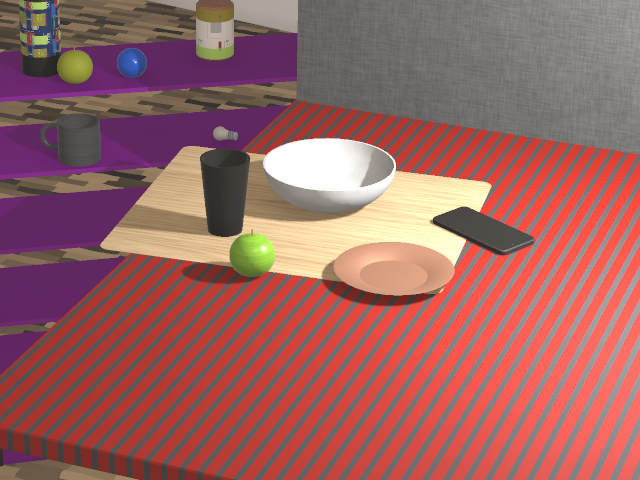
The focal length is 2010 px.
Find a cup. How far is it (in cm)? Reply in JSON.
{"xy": [225, 190], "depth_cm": 283.4}
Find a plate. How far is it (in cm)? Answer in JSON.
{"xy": [393, 268], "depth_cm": 278.3}
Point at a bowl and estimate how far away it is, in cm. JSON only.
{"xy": [329, 172], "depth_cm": 304.9}
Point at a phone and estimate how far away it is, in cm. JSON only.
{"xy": [483, 230], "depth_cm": 289.1}
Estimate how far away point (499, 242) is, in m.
2.856
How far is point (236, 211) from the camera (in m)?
2.858
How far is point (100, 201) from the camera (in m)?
4.085
